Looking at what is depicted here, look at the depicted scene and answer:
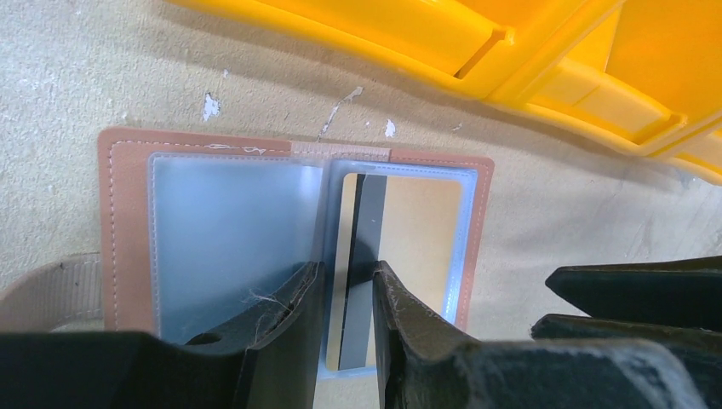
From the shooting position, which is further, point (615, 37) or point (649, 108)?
point (615, 37)

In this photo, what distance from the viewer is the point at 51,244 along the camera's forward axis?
111mm

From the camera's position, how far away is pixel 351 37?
10.6cm

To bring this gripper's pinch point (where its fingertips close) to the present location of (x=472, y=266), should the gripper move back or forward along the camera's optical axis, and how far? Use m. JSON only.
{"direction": "forward", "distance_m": 0.048}

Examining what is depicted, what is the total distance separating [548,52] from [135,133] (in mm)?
135

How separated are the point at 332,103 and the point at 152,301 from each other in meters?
0.097

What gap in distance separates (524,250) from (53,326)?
217 millimetres

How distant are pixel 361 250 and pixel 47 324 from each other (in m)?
0.107

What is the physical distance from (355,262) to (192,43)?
0.323 ft

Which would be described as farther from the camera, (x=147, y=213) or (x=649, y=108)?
(x=649, y=108)

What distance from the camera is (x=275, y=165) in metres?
0.137

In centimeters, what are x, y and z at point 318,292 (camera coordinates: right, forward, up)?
(-1.7, 12.6, -2.9)

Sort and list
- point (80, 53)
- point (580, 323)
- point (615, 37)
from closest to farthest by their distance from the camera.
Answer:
point (80, 53), point (580, 323), point (615, 37)

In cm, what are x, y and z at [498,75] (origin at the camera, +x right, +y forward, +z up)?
(4.5, 12.4, 4.5)

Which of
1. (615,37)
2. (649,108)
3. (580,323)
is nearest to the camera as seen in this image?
(580,323)

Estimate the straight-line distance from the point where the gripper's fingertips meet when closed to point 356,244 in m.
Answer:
0.011

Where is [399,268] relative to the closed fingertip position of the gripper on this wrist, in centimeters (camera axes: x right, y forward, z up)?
(2.3, 2.2, -0.3)

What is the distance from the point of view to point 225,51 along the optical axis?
0.122 metres

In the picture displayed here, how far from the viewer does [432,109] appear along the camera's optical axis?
164 mm

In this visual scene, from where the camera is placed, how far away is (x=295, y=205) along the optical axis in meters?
0.144

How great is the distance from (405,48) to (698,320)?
0.147 meters

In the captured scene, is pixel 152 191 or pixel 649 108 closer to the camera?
pixel 152 191

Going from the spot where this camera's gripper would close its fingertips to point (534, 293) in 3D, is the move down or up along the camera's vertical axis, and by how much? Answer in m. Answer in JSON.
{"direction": "down", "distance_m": 0.028}

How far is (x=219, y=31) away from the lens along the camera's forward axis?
0.120 meters

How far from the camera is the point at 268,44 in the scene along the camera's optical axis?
12.7cm

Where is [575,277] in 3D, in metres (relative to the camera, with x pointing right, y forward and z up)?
(0.089, 0.155, -0.029)

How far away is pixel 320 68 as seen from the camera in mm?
138
